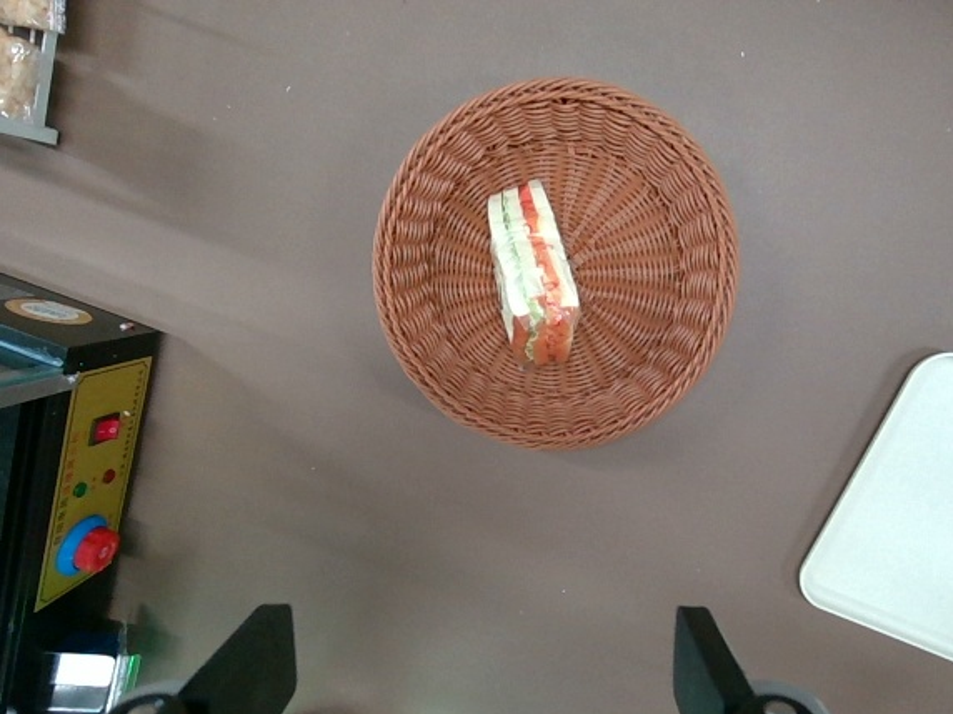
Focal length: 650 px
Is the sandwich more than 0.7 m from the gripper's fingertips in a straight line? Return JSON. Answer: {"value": false}
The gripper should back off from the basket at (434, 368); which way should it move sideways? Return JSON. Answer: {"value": "right"}
